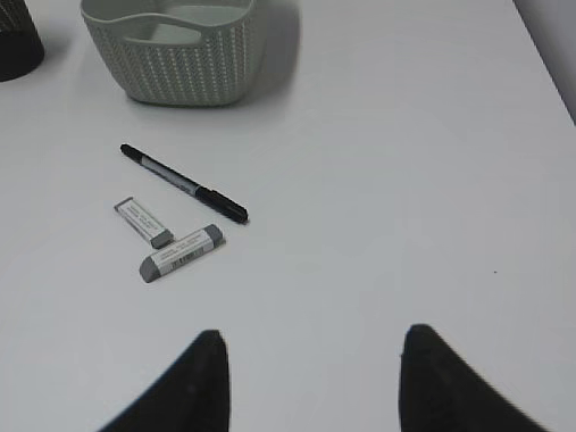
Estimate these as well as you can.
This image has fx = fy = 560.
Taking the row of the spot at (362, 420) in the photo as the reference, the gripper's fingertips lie above it.
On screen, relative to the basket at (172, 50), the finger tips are lower.
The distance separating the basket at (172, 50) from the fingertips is 16.3 inches.
